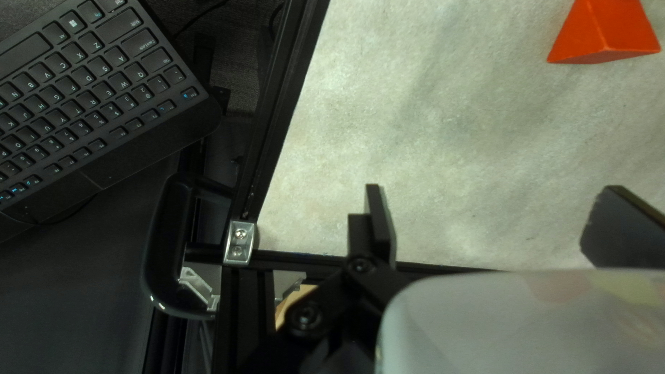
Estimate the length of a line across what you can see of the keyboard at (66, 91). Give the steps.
True size ≈ 18.3 cm
Opposite edges: (31, 23), (114, 183)
Size in the image = √((114 - 31)² + (183 - 23)²) = 180 px
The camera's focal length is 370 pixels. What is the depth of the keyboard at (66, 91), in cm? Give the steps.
Depth = focal length × true size / size in the image = 370 × 18.3 / 180 = 37.6 cm
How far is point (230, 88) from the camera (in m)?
1.127
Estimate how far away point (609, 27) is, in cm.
20.5
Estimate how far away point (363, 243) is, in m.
0.122
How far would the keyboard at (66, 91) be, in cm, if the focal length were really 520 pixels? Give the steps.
Depth = focal length × true size / size in the image = 520 × 18.3 / 180 = 52.9 cm
